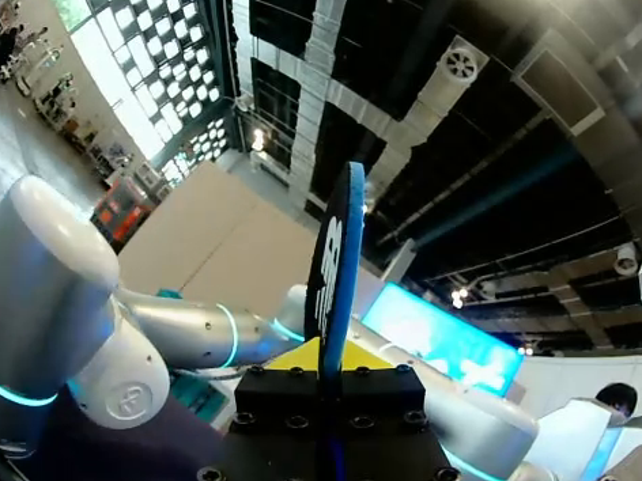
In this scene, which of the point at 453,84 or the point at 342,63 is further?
the point at 342,63

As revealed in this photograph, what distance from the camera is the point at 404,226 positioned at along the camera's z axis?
788.7cm

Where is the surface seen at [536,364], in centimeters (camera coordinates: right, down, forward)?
(239.9, 144.5, 234.3)

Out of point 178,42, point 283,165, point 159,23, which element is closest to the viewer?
point 159,23

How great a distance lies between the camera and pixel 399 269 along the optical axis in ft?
25.887

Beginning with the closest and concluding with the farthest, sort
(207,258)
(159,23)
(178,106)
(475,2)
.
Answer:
(207,258) < (475,2) < (159,23) < (178,106)

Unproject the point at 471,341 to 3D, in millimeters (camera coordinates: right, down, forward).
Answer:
(887, 615, 1474)

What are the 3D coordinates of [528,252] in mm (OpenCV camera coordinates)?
(4874, 326, 5512)

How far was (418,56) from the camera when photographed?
13.810ft

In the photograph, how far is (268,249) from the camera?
223.8 cm

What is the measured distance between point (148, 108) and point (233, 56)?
286.6cm

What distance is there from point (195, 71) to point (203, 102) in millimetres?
1147

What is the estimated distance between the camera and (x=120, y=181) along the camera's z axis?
3.416 meters

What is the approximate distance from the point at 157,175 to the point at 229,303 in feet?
8.546

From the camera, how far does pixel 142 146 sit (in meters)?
6.884

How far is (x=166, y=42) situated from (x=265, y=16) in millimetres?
2882

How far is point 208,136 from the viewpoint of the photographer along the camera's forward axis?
27.478 ft

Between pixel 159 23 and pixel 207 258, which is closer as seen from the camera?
pixel 207 258

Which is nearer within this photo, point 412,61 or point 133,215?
point 133,215

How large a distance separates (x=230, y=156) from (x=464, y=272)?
27.528 feet

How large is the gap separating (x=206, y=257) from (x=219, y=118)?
7.870 meters

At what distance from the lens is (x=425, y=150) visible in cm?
575.8

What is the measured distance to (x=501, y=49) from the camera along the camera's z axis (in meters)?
3.188
